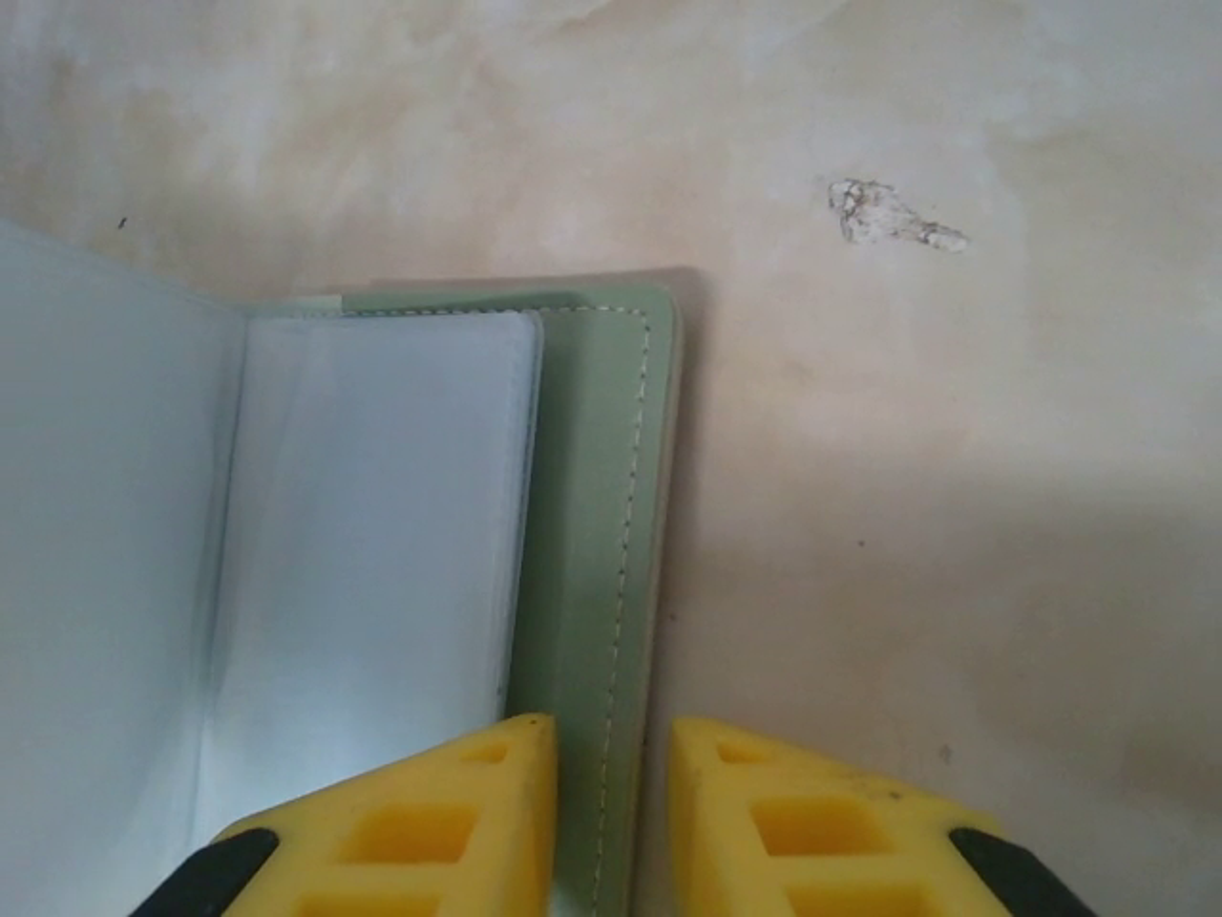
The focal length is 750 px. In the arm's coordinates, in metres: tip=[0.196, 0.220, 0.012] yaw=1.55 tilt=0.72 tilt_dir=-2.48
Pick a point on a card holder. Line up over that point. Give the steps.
Card holder: pixel (592, 497)
Going straight down, the gripper lands at: (616, 750)
Gap right in the image: about -0.001 m
Gap up in the image: about 0.031 m
Image right, in the arm's axes = (cos(yaw), sin(yaw)) = (cos(1.55), sin(1.55)) = (0.021, 1.000)
Image up, in the arm's axes = (-sin(yaw), cos(yaw)) = (-1.000, 0.021)
Move = gap right * image right + gap up * image up = -0.001 * (0.021, 1.000) + 0.031 * (-1.000, 0.021) = (-0.031, 0.000) m
Target = tip + move = (0.196, 0.220) + (-0.031, 0.000) = (0.165, 0.220) m
Distance to move = sqrt((-0.031)^2 + 0.000^2) = 0.031 m
Lined up already (within 0.02 m)? 0.031 >= 0.02, so no
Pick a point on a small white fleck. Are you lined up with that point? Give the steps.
Small white fleck: pixel (888, 214)
Going straight down, the gripper lands at: (616, 750)
Gap right in the image: about 0.034 m
Gap up in the image: about 0.063 m
Image right, in the arm's axes = (cos(yaw), sin(yaw)) = (cos(1.55), sin(1.55)) = (0.021, 1.000)
Image up, in the arm's axes = (-sin(yaw), cos(yaw)) = (-1.000, 0.021)
Move = gap right * image right + gap up * image up = 0.034 * (0.021, 1.000) + 0.063 * (-1.000, 0.021) = (-0.062, 0.035) m
Target = tip + move = (0.196, 0.220) + (-0.062, 0.035) = (0.134, 0.255) m
Distance to move = sqrt((-0.062)^2 + 0.035^2) = 0.071 m
Lined up (within 0.02 m)? 0.071 >= 0.02, so no
